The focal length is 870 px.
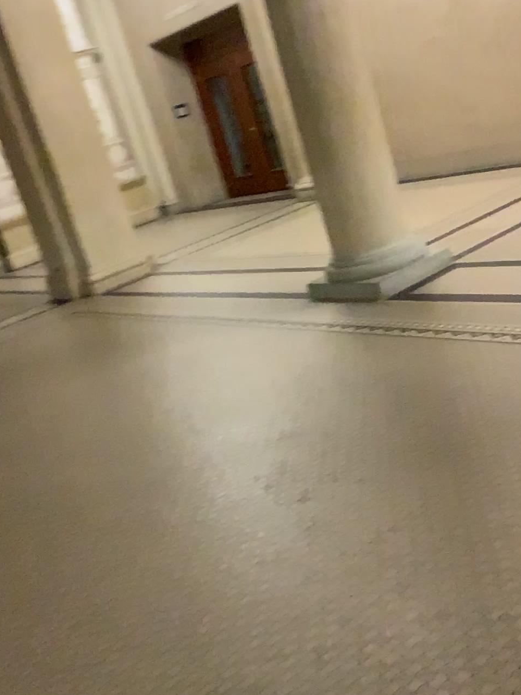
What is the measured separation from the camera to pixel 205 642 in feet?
8.23

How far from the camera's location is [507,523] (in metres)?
2.64

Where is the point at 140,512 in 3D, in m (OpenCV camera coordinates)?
(-0.48, 0.65, 3.49)

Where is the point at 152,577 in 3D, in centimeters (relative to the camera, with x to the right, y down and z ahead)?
(-36, 77, 295)

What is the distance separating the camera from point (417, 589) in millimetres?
2464

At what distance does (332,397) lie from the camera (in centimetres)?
411

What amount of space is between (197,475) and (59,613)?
95cm

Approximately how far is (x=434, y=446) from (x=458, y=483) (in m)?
0.34

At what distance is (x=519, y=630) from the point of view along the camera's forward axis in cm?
217

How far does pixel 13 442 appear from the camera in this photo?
4805 millimetres

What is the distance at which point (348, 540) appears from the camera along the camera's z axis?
2.83 metres

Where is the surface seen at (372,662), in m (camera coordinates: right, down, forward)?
(0.28, 0.79, 2.22)

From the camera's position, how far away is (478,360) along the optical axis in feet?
13.1

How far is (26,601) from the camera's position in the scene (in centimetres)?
304
